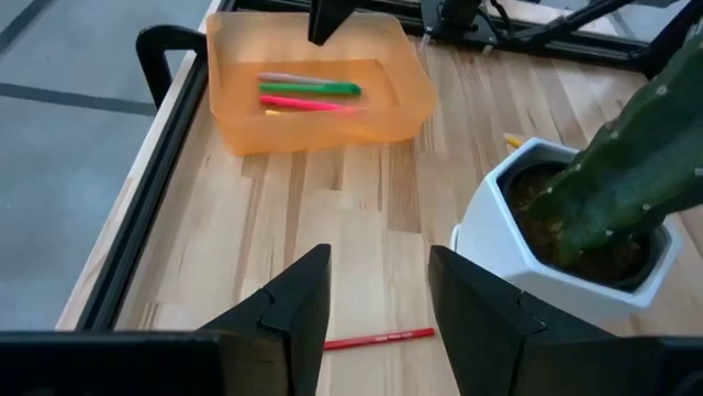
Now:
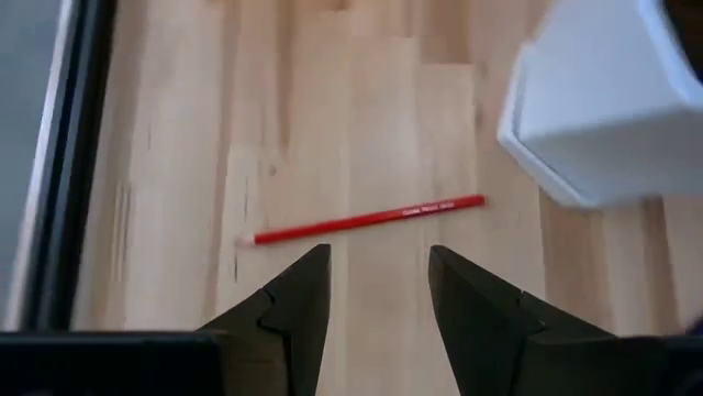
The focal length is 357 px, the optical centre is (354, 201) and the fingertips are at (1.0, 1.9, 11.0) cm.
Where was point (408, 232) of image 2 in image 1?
[378, 354]
